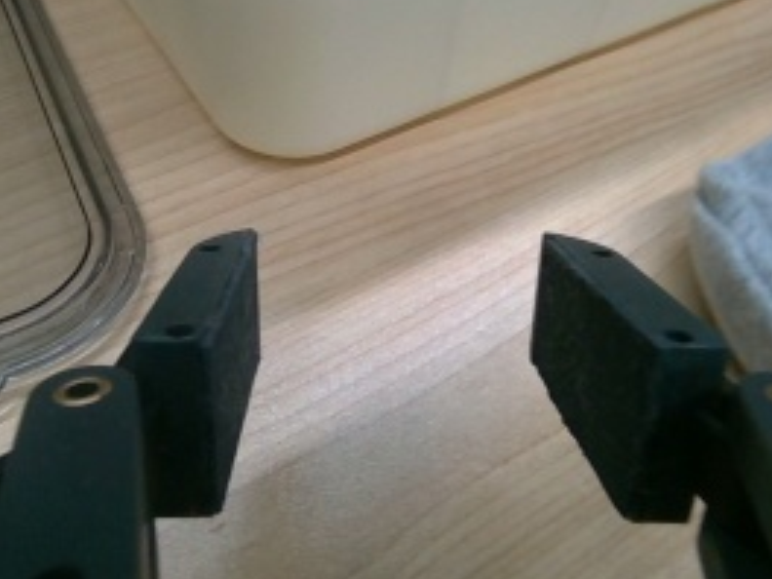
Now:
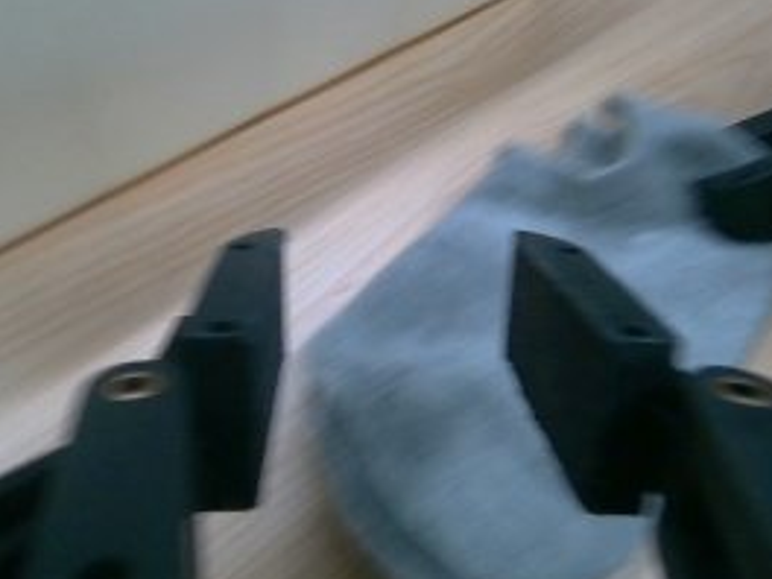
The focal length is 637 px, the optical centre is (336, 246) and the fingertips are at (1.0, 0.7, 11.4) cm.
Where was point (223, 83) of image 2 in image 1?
[560, 15]
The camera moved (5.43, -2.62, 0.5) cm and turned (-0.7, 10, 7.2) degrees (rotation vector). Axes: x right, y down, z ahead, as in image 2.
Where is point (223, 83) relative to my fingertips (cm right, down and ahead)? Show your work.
Same point in image 1: (560, 15)
Lens distortion: small
With the camera's turn undone = (560, 15) rotated by (0.7, -10, -7.2) degrees = (413, -3)
Shift in x = 413 - 223 = 190 px
Pixels from centre = 413 - 336 = 77 px
Depth = (focal length × move right - pixels from centre × move ahead) / shift = (637 × 5.43 - 77 × 0.5) / 190 = (3458.91 - 38.5) / 190 = 3420.41 / 190 = 18.0 cm
Right of the camera = (x - centre x) × depth / focal length = (223 - 336) × 18.0 / 637 = -3.2 cm
Down from the camera = (y - centre y) × depth / focal length = (83 - 246) × 18.0 / 637 = -4.6 cm
From the fingertips = (right, down, depth) - fingertips = (-3.2, -4.6, 18.0) - (1.0, 0.7, 11.4) = (-4.2, -5.3, 6.6) cm
Between the fingers? no
